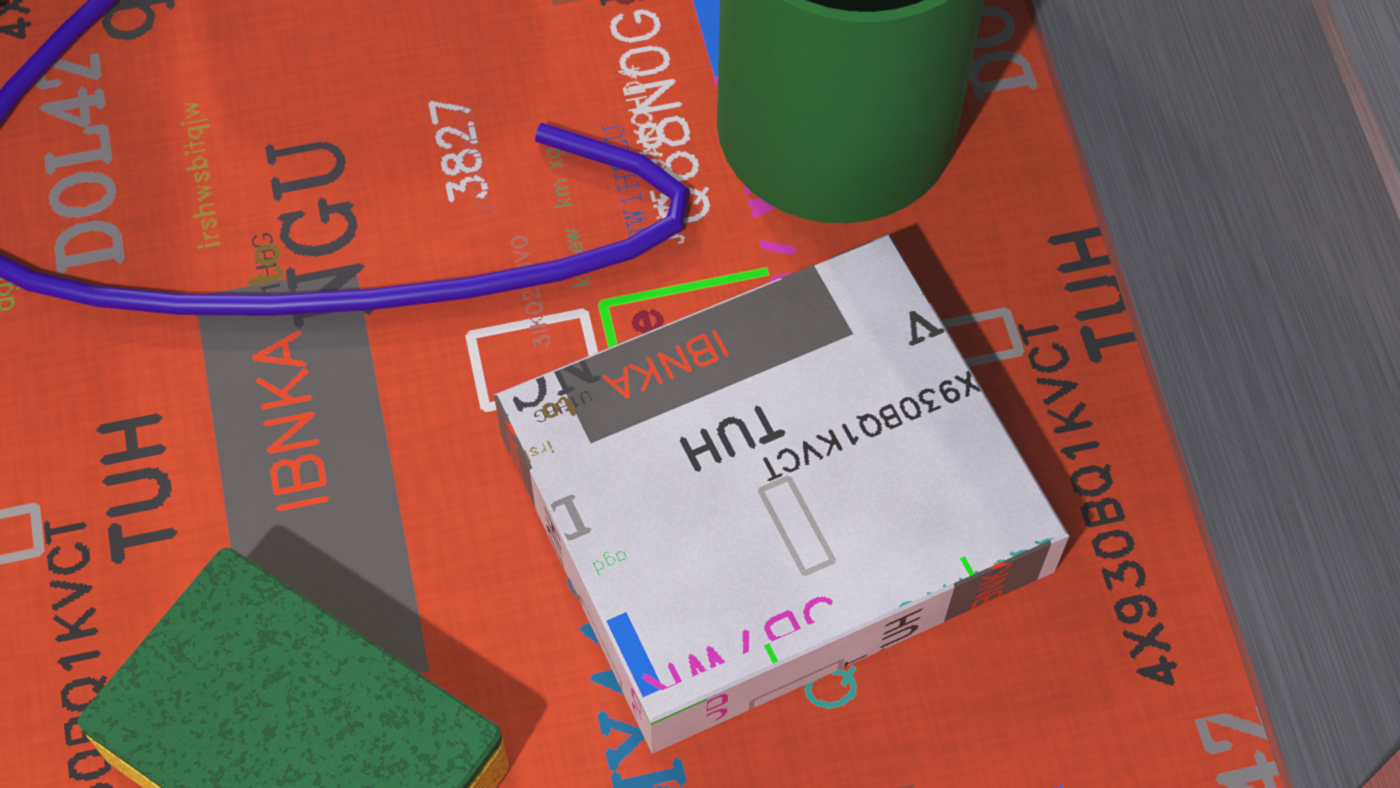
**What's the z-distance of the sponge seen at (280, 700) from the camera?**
about 50.5 cm

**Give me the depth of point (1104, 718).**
about 53.5 cm

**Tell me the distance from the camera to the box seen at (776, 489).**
about 53.5 cm

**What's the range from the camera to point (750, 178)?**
about 60.0 cm

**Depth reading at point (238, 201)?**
about 60.3 cm

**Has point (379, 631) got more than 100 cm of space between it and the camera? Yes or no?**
no

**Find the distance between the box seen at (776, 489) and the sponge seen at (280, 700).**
about 13.2 cm

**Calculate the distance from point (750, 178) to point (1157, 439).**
about 13.4 cm

